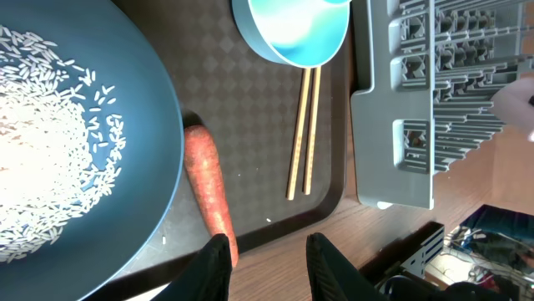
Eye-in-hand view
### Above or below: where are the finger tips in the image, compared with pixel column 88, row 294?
above

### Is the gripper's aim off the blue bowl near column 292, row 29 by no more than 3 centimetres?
no

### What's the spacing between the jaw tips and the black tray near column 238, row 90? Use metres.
0.188

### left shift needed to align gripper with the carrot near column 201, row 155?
yes

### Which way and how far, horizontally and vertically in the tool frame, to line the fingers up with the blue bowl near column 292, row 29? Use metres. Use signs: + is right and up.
(0.024, 0.061)

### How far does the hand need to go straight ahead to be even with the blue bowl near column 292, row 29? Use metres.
0.234

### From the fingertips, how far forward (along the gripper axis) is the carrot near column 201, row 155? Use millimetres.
124

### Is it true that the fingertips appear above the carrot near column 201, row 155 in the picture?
no

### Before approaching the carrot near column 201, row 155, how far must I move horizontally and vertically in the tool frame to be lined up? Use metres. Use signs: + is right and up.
(-0.054, -0.028)

